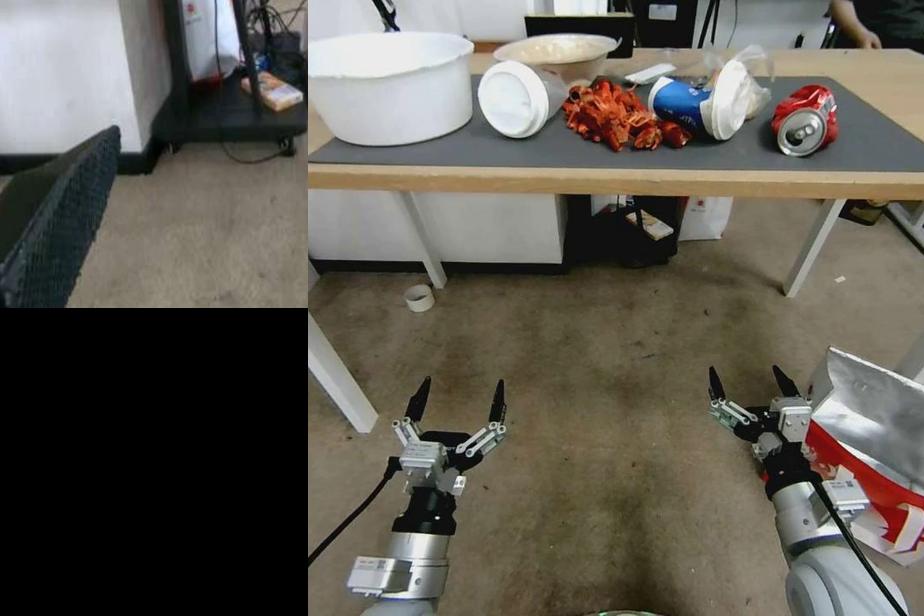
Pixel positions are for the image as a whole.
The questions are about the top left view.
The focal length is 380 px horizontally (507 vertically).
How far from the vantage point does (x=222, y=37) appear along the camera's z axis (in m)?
1.051

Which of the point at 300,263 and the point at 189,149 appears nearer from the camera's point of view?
the point at 300,263

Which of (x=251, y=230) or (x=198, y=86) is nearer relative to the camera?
(x=251, y=230)

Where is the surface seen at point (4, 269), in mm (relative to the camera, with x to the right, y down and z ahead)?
(-26, 15, 76)

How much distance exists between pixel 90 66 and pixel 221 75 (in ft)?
1.311

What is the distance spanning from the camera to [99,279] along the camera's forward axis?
0.773 m

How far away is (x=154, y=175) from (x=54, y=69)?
1.025ft

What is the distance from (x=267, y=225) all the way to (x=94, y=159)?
0.722 metres

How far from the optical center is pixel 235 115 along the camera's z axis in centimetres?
99.1

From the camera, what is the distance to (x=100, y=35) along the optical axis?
912 mm

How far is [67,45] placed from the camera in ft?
3.120

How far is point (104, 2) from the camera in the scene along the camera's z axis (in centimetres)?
87.9

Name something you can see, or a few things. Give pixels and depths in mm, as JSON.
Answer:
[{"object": "black cart", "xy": [228, 114], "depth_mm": 998}]

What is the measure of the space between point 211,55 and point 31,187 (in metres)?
1.018

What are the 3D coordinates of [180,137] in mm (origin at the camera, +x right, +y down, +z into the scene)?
(72, -33, 1015)

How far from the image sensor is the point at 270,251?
71.2 centimetres

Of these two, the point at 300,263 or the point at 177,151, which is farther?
the point at 177,151

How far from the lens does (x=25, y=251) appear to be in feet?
0.267
